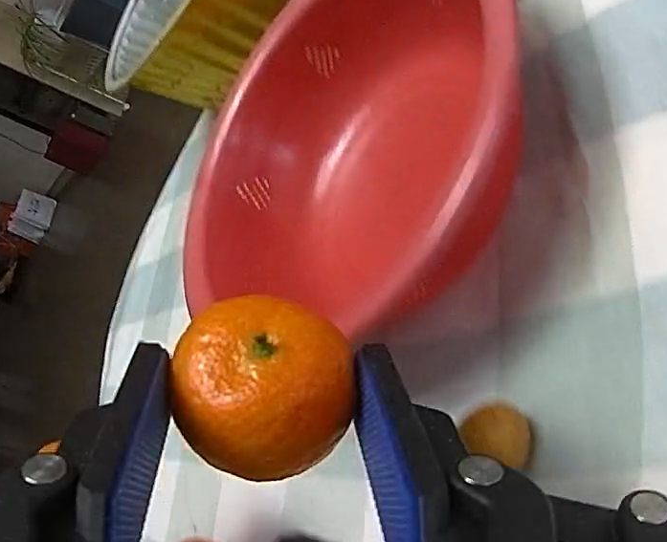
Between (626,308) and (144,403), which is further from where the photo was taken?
(626,308)

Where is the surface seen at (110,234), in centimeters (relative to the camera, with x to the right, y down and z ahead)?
(-97.8, -15.1, 245.2)

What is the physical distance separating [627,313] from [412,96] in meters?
0.157

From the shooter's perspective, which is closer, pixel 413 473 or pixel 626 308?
pixel 413 473

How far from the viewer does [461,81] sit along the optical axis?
247 mm

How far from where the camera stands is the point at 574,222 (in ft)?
0.609

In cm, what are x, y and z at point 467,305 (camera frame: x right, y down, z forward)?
(4.9, 1.3, 21.3)

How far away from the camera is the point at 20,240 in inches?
157.84

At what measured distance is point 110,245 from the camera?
240.7 cm

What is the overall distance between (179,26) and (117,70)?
132mm

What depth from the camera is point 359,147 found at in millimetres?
296

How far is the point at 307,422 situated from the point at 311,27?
22.9 cm

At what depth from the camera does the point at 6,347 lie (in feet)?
12.435

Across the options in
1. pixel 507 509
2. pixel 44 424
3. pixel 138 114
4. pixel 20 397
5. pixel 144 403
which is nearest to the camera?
pixel 507 509

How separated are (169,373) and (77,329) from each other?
2.602m

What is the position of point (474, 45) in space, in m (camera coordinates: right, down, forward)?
(0.062, -0.094, 0.233)

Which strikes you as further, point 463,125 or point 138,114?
point 138,114

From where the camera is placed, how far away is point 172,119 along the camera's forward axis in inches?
89.75

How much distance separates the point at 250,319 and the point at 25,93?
3.457 m

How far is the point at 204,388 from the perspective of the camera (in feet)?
0.360

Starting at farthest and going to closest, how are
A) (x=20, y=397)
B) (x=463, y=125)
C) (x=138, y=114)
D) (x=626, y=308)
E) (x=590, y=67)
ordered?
1. (x=20, y=397)
2. (x=138, y=114)
3. (x=463, y=125)
4. (x=590, y=67)
5. (x=626, y=308)

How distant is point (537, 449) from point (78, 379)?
2370mm

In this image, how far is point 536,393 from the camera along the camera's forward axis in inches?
7.02
